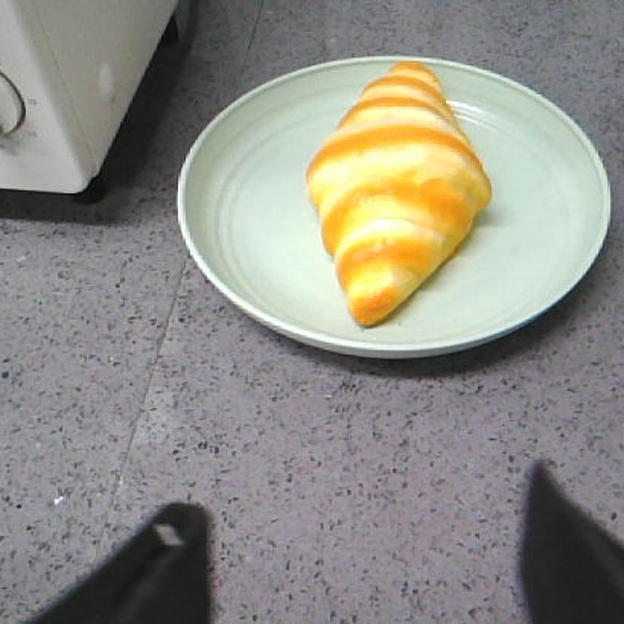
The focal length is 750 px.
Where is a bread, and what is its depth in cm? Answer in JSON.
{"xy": [397, 178], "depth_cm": 32.1}
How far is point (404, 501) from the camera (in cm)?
28.2
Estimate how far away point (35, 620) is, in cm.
8.1
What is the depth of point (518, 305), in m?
0.317
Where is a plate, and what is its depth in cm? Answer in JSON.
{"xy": [248, 219], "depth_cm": 36.5}
